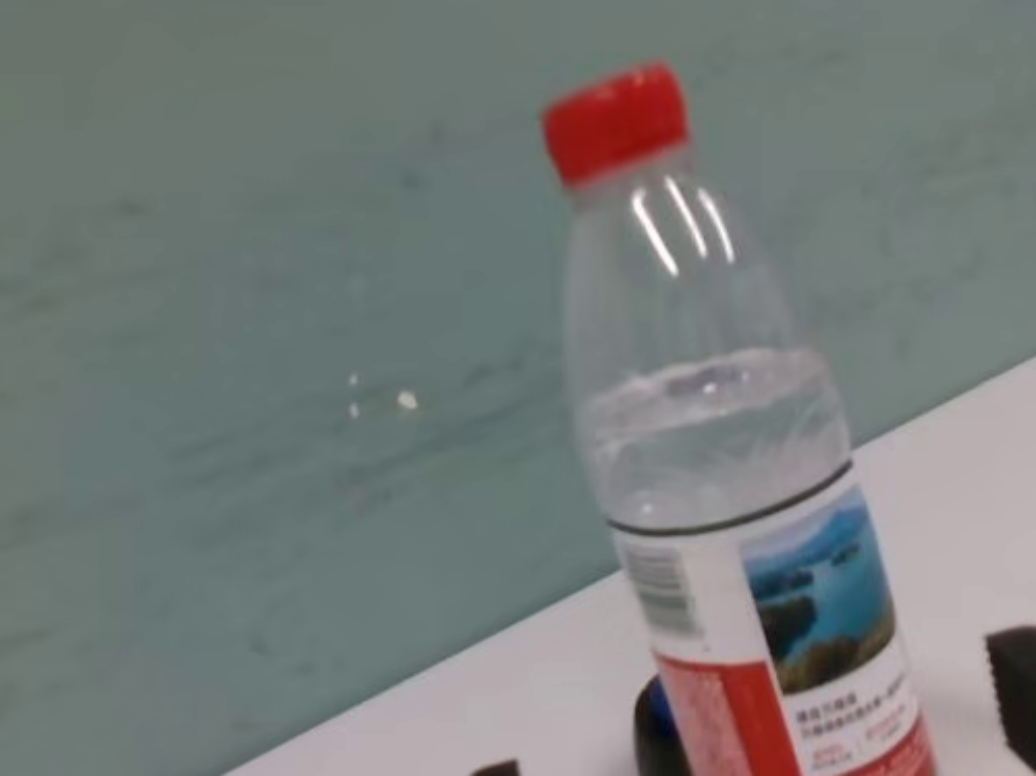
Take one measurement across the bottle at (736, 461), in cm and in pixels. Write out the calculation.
True size ~ 6.2 cm
Endpoints: (600, 508), (846, 425)
Size in pixels = sqrt((846 - 600)**2 + (508 - 425)**2) = 260 px
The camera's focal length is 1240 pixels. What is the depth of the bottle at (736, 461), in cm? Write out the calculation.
Distance from the camera = focal length * true size / size in pixels = 1240 * 6.2 / 260 = 29.6 cm
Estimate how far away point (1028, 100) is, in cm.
72.7
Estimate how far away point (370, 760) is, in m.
0.522
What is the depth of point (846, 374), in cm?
69.5
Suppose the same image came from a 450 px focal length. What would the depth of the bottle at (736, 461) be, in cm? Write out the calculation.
Distance from the camera = focal length * true size / size in pixels = 450 * 6.2 / 260 = 10.7 cm
